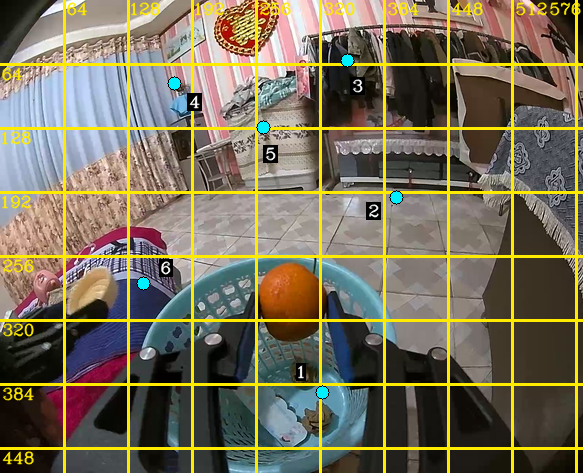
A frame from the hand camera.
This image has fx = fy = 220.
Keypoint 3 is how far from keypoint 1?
about 1.77 metres

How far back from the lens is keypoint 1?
about 0.31 metres

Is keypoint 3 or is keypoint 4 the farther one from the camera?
keypoint 4

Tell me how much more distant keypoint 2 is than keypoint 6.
about 1.18 metres

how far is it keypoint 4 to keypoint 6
about 3.25 metres

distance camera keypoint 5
about 1.71 metres

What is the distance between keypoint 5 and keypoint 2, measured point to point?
about 1.20 metres

